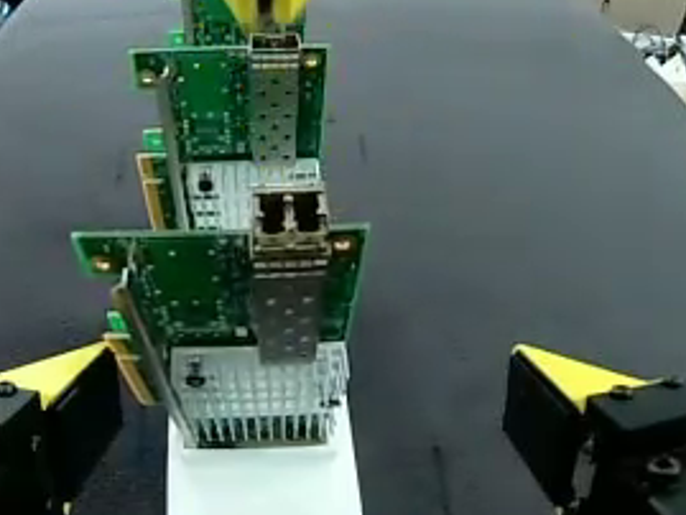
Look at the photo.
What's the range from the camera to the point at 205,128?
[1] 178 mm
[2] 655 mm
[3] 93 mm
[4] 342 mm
1

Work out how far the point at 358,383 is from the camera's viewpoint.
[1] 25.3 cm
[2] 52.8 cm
1

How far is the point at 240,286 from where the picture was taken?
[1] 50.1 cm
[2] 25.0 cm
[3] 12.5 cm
3

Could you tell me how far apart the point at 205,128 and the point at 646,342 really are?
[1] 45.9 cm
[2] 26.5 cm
2

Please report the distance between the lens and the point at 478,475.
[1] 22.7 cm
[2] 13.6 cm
1

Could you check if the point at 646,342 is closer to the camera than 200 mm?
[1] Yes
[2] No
2

